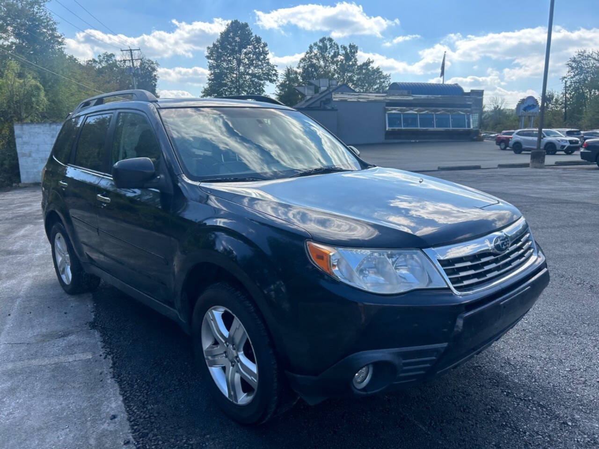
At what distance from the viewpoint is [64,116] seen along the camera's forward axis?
36031 mm

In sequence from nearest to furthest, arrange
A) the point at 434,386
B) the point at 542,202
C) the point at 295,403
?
the point at 295,403 → the point at 434,386 → the point at 542,202

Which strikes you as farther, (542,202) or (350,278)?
(542,202)

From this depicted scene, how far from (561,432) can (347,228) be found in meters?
1.62

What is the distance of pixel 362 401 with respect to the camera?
316 cm

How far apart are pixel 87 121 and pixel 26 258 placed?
3.28m

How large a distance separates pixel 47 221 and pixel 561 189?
40.2 ft

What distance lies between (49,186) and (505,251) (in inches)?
183

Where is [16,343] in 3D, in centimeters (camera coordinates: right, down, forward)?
(-234, 99, 420)

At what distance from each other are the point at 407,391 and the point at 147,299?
197 cm

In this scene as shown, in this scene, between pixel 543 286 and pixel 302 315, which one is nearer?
pixel 302 315

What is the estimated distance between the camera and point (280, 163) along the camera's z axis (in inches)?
148

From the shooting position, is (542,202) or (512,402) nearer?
(512,402)

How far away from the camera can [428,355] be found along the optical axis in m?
2.37

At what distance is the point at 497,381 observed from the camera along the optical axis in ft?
10.8

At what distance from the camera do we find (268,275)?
8.23 feet

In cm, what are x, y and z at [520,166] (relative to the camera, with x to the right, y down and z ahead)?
(1018, -266, 2330)

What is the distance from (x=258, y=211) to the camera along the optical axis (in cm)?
274

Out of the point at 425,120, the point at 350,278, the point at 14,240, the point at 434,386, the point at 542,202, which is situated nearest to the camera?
the point at 350,278

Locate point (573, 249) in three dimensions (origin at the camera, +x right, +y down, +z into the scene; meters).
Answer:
(3.57, 0.33, 6.59)

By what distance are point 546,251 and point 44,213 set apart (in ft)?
20.0

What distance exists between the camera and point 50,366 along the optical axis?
3.76 metres

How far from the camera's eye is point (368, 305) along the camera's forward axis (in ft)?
7.47
